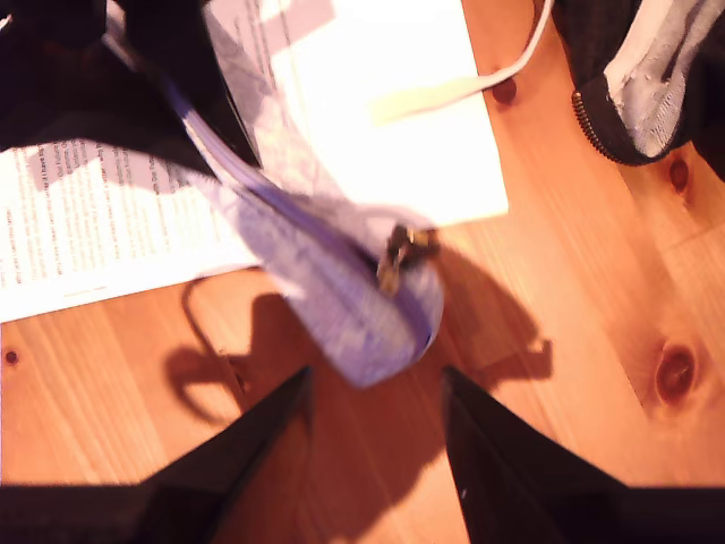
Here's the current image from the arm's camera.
Q1. How far does point column 477, row 60 lie from the point of view of this shot? Give it in cm. Roughly is fine. Reply in plain English.
A1. Maybe 28 cm.

Q2. Distance of point column 666, row 425 from the lens? Give it in cm. Roughly is fine. Reply in plain English.
A2. About 27 cm from the camera.

Q3. Point column 666, row 425 is how far from point column 477, row 60? Give it in cm. Roughly is fine. Reply in plain English.
A3. approx 22 cm

Q4. Give the depth of point column 155, row 350 relative to the camera. Give it in cm. Roughly is fine. Reply in plain English.
A4. 27 cm from the camera.

Q5. What distance is point column 376, row 94 from the camera at? Give it in cm. Roughly is fine. Reply in plain English.
A5. It's about 28 cm away.

